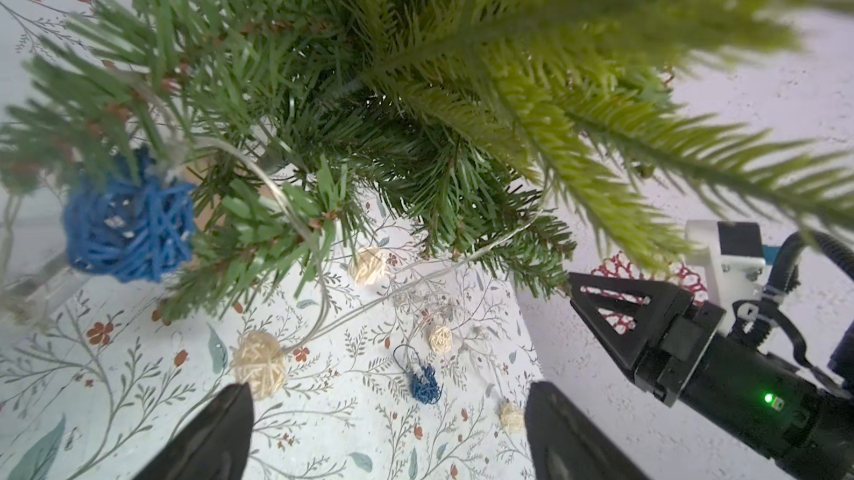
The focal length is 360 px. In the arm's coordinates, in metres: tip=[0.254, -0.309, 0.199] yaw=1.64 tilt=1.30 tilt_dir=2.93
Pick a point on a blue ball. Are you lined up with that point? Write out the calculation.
Blue ball: at (130, 227)
Going straight down, the gripper lands at: (145, 468)
Gap right in the image ~ -0.070 m
Gap up in the image ~ 0.025 m
Image right, in the arm's axes = (cos(yaw), sin(yaw)) = (cos(1.64), sin(1.64)) = (-0.069, 0.998)
Image up, in the arm's axes = (-sin(yaw), cos(yaw)) = (-0.998, -0.069)
Move = gap right * image right + gap up * image up = -0.070 * (-0.069, 0.998) + 0.025 * (-0.998, -0.069) = (-0.020, -0.072) m
Goal = tip + move = (0.254, -0.309) + (-0.020, -0.072) = (0.234, -0.381) m
Length of the move = sqrt((-0.020)**2 + (-0.072)**2) = 0.075 m
Lined up (within 0.02 m)? 0.075 >= 0.02, so no
